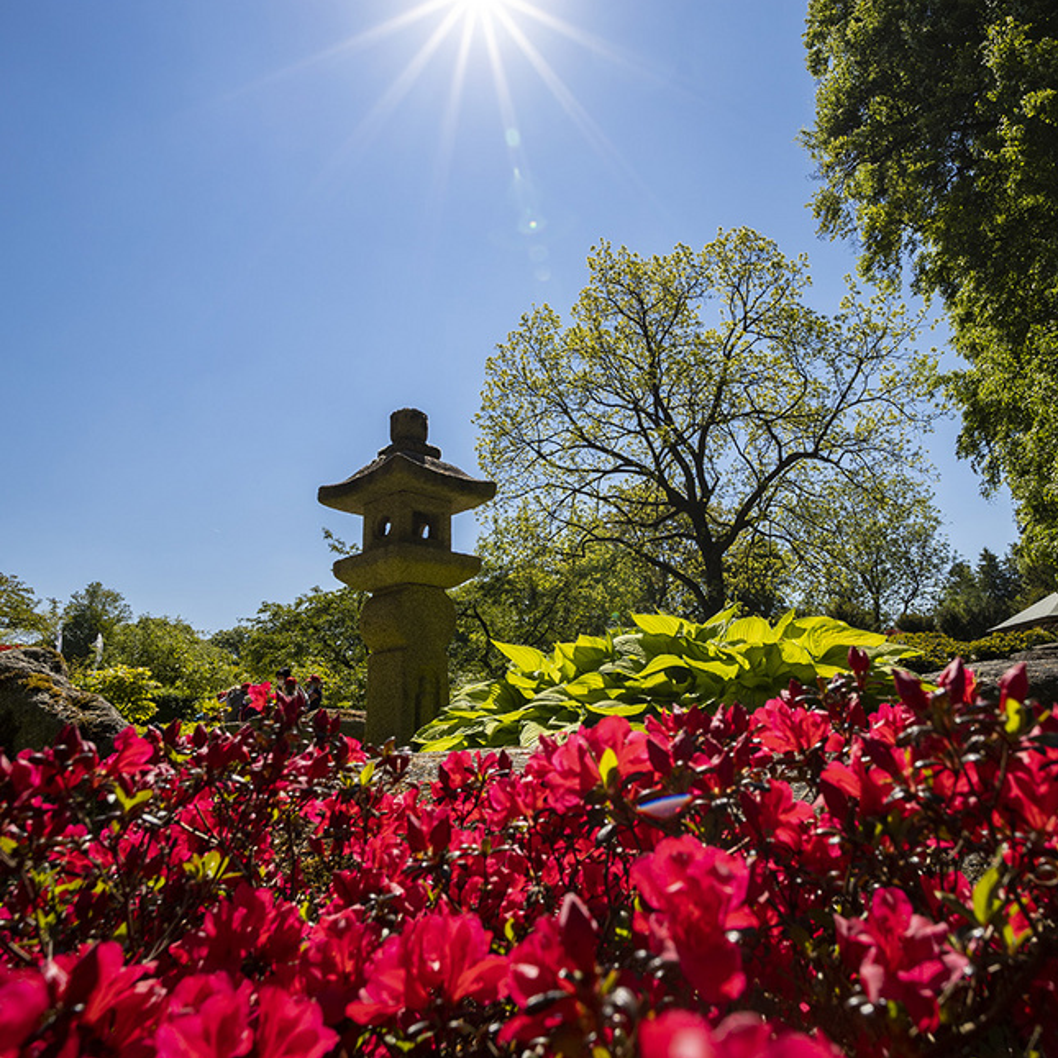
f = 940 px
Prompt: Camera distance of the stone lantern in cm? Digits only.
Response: 386

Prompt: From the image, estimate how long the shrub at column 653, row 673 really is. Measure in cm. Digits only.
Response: 151

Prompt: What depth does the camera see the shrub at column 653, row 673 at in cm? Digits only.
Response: 271

